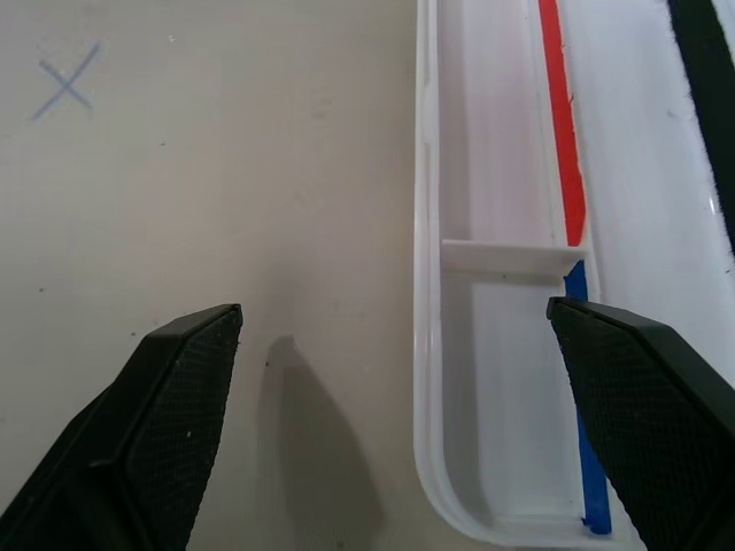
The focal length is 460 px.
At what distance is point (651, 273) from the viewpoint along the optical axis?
10.9 cm

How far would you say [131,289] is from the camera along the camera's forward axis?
0.380ft

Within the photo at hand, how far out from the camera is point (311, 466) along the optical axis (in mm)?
100

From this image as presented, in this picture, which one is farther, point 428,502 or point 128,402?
point 428,502

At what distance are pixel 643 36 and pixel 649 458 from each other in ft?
0.413

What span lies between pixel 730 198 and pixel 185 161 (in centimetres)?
14.4

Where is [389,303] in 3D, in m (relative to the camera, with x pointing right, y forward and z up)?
(0.007, 0.114, -0.007)

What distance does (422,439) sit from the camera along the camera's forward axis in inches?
3.45

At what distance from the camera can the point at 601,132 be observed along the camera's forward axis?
12.3cm

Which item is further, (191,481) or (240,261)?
(240,261)

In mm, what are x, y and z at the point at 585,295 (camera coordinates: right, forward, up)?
(54, 108, -5)

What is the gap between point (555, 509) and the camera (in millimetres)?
98

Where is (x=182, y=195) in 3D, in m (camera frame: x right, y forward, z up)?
(-0.049, 0.125, 0.022)

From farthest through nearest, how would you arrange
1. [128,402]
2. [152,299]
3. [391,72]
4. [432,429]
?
1. [391,72]
2. [152,299]
3. [432,429]
4. [128,402]

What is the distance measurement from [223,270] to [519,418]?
81 millimetres

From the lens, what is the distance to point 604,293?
107 mm

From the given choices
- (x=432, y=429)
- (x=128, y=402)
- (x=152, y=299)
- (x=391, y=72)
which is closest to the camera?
(x=128, y=402)

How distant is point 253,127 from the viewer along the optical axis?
13.3 cm

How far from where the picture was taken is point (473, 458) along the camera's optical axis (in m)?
0.100

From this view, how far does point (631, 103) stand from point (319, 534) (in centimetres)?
13.7

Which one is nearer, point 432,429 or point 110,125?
point 432,429

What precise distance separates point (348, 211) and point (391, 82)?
0.048 m

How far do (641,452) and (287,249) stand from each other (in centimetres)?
8.7
